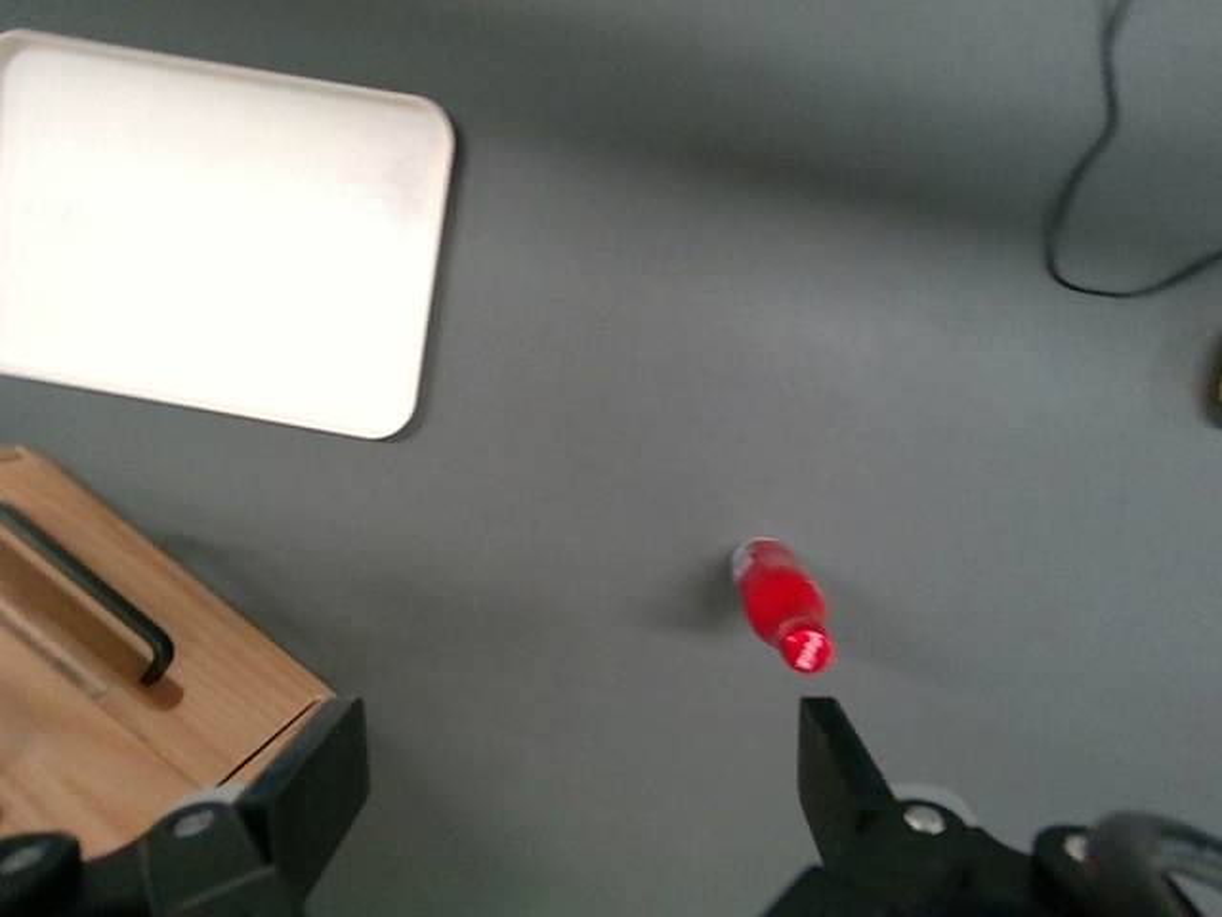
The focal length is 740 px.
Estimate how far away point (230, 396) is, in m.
0.60
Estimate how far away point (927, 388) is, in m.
0.58
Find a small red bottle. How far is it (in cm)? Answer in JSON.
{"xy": [787, 612], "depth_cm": 45.0}
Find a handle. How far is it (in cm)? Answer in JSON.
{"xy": [14, 520], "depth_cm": 48.7}
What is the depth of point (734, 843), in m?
0.63
